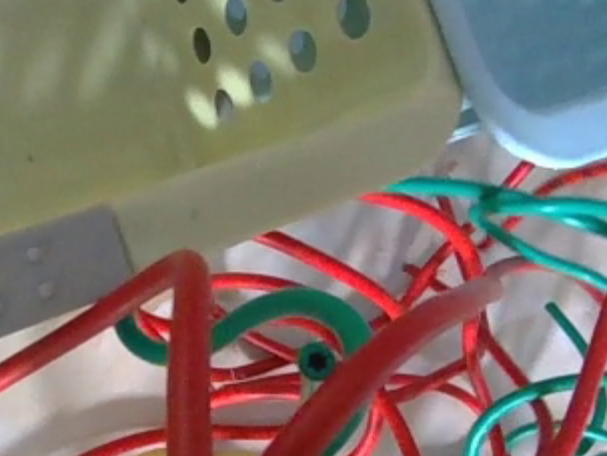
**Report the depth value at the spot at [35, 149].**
0.171 m

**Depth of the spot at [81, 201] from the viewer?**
0.176 m

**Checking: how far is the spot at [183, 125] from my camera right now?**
0.187 m

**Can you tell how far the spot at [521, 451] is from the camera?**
0.229 m

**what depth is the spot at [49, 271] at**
0.088 m

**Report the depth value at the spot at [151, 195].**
0.097 m

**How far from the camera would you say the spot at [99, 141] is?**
0.179 m

